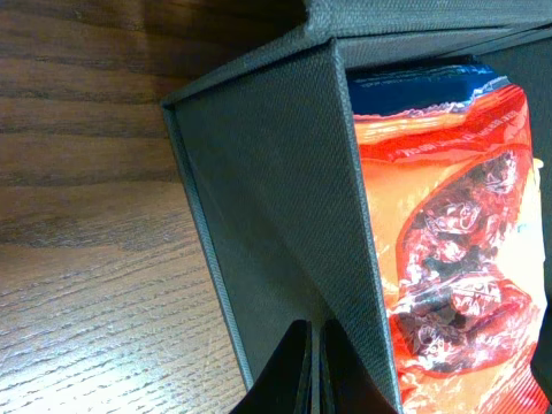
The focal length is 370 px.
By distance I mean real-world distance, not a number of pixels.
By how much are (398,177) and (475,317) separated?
0.07 meters

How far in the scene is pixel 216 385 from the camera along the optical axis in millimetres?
149

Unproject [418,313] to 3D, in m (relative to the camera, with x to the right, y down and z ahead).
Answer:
(0.044, 0.033, 0.112)

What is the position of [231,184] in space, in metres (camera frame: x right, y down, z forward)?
(-0.013, -0.007, 0.112)

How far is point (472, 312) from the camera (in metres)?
0.12

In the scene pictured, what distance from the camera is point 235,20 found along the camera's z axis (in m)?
0.14

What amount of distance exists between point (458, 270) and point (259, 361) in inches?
3.15

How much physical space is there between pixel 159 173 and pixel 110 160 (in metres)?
0.01

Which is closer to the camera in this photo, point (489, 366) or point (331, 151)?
point (331, 151)

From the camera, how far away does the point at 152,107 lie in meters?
0.13

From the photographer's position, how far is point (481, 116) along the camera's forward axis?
0.396ft

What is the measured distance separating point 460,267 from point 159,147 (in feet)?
0.35

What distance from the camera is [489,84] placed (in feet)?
0.43

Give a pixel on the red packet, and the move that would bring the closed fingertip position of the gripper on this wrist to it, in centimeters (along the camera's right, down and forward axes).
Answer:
[461,253], offset (5.1, -1.9, 2.0)

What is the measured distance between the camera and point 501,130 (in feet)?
0.40

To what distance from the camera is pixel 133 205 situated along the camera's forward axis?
12.7cm

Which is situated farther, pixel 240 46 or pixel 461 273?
pixel 240 46

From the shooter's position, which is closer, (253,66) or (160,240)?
(253,66)
